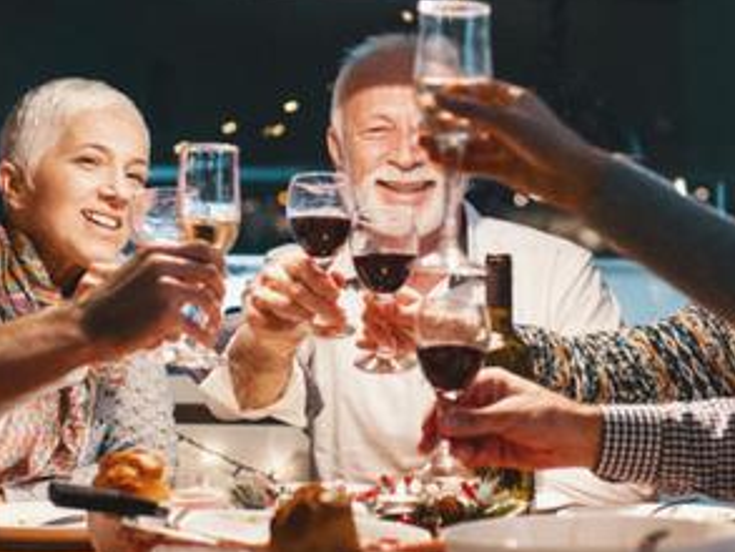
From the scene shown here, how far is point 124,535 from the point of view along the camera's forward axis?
6.42 ft

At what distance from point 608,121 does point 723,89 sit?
263 millimetres

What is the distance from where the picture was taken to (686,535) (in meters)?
1.46

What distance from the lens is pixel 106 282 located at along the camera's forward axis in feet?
7.20

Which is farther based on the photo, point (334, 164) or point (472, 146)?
point (334, 164)

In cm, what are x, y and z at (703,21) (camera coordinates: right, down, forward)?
(74, -56, 426)

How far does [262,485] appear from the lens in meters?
2.57

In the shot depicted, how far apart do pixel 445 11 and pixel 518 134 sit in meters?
0.15

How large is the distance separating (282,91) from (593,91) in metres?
0.70

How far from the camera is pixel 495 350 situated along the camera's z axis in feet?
8.30

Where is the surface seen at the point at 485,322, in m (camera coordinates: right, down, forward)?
(0.12, 0.05, 1.98)

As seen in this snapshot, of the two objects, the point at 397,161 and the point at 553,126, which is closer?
the point at 553,126

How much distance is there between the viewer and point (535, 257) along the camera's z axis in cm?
392

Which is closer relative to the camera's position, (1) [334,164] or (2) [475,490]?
(2) [475,490]

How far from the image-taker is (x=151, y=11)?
14.2ft

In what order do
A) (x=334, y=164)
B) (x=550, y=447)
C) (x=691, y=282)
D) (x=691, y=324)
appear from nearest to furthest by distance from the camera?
1. (x=691, y=282)
2. (x=550, y=447)
3. (x=691, y=324)
4. (x=334, y=164)

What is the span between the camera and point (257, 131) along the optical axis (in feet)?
14.3

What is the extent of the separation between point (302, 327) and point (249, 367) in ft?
1.36

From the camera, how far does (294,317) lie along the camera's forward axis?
2.69 meters

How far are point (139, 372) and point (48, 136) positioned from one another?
0.50 metres

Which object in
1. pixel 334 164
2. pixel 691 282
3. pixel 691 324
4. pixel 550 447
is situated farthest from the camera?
pixel 334 164

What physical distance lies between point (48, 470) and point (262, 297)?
0.70m

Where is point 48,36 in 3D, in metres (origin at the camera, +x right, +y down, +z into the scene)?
(-0.71, -0.53, 4.29)
